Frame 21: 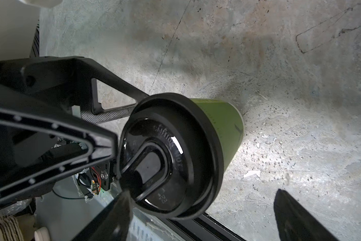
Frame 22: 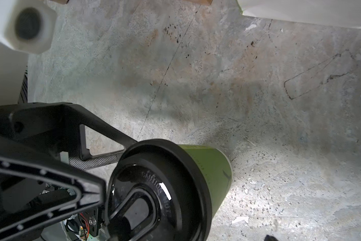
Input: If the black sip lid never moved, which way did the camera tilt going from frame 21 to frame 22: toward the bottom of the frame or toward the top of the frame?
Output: toward the top of the frame
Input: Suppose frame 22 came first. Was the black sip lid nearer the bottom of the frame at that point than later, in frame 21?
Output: yes
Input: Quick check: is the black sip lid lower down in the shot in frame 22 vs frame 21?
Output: yes
